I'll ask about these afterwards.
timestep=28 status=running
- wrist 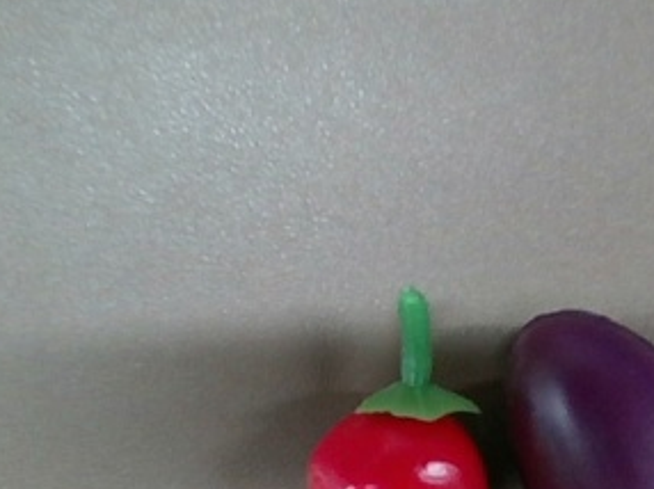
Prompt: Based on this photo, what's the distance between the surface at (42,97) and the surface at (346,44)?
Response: 54 millimetres

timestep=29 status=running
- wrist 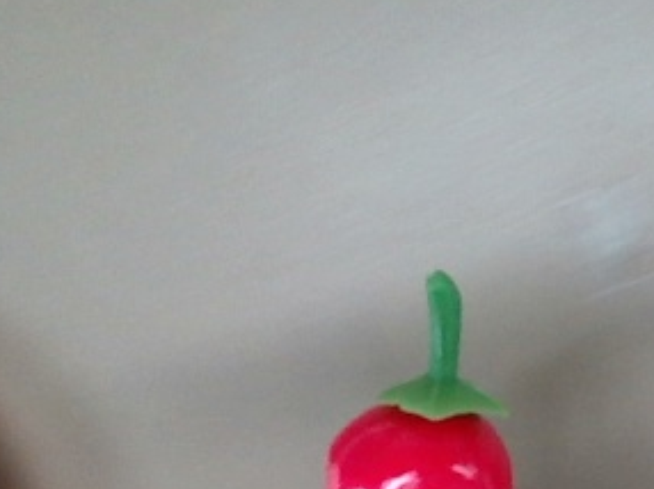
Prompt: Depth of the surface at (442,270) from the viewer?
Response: 263 millimetres

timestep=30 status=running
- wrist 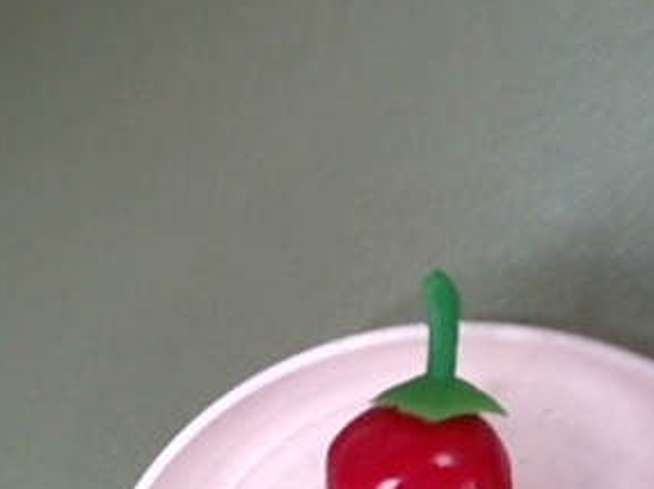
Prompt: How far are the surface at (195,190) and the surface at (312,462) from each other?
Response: 75 millimetres

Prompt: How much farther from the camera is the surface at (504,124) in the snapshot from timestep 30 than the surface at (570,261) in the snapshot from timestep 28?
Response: 39 millimetres

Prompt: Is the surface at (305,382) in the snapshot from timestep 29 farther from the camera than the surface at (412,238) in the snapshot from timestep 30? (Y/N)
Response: Y

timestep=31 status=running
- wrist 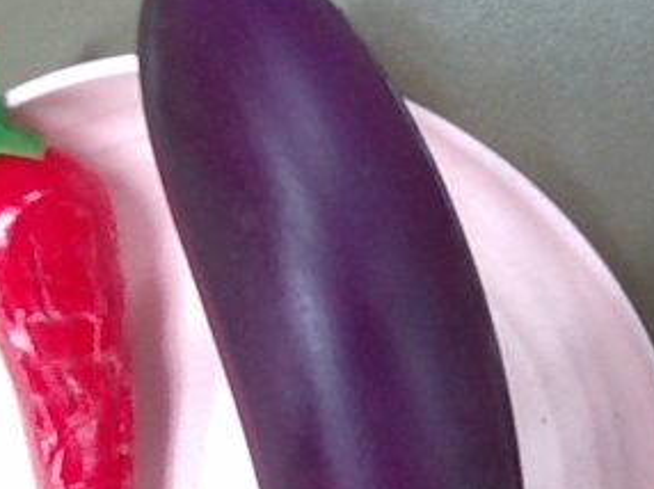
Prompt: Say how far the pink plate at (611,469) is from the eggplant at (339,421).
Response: 91 millimetres

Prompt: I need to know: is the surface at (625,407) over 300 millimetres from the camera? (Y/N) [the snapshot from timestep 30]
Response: N

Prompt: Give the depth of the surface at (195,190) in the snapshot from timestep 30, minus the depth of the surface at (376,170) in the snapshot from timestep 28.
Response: 69 millimetres

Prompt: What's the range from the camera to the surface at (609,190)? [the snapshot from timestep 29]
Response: 253 millimetres

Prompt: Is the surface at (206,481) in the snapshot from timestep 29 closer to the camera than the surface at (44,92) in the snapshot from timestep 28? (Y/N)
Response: N

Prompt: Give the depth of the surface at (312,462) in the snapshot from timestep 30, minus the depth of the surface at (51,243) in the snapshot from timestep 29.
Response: -77 millimetres

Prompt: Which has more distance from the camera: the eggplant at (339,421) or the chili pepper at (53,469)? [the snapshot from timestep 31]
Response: the chili pepper

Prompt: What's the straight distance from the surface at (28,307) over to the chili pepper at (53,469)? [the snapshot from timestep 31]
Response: 38 millimetres

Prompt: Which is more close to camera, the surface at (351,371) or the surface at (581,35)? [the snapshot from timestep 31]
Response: the surface at (351,371)

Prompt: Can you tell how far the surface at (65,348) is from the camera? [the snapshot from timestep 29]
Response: 290 millimetres

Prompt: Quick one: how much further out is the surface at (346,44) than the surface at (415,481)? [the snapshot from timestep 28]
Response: 32 millimetres

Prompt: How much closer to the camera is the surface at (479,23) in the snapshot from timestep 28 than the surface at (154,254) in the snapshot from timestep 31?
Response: 44 millimetres

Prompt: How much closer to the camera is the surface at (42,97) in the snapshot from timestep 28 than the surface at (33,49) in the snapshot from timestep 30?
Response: 86 millimetres

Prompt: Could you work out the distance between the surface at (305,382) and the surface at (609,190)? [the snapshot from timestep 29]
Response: 108 millimetres

